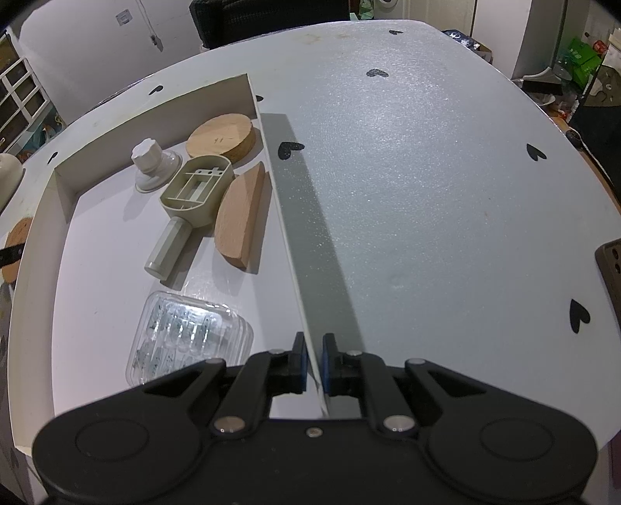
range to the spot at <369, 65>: 30.6 centimeters.
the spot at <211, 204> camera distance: 20.1 centimeters.
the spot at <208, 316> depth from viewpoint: 18.2 centimeters.
